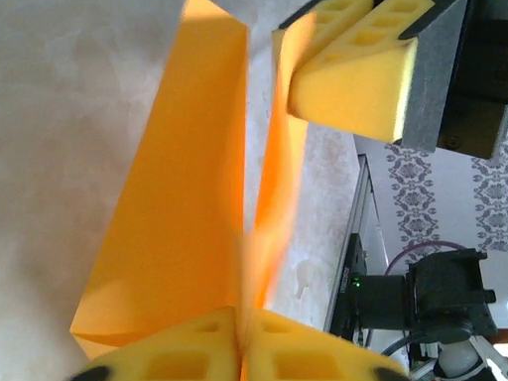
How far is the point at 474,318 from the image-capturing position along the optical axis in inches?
15.29

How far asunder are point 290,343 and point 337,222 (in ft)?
1.365

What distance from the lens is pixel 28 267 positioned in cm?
11.8

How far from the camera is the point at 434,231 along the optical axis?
75.0 cm

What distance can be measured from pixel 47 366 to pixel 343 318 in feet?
1.156

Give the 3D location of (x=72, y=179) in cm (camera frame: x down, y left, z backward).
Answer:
(-0.4, 6.5, -13.7)

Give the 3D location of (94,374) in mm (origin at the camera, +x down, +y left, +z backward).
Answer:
(30, 26, -62)

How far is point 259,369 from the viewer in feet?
0.213

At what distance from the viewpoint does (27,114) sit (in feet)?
0.402

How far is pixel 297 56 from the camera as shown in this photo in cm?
12.7

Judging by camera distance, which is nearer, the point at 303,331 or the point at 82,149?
the point at 303,331

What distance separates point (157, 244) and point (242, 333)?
4.9cm

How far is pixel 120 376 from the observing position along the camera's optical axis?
6.2cm

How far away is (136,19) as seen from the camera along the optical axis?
0.177 m

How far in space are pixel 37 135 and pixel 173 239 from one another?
59 mm

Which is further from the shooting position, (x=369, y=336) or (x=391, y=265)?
(x=391, y=265)

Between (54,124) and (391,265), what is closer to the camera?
(54,124)
